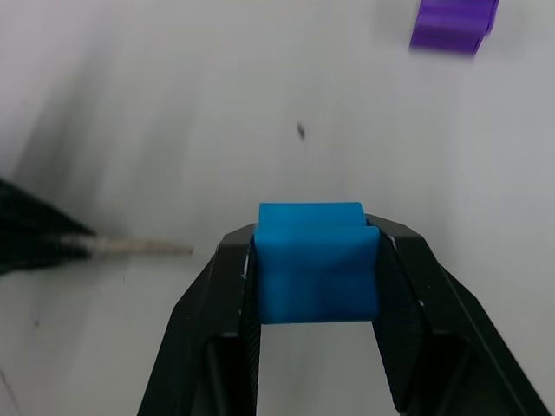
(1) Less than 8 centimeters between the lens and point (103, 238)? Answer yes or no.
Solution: no
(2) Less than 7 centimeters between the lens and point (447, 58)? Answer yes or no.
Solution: no
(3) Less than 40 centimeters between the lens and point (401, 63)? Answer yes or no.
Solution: yes
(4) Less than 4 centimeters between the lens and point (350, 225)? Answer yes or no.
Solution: no
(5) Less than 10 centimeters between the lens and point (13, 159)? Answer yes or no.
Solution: no
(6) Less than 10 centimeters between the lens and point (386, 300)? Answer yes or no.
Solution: yes
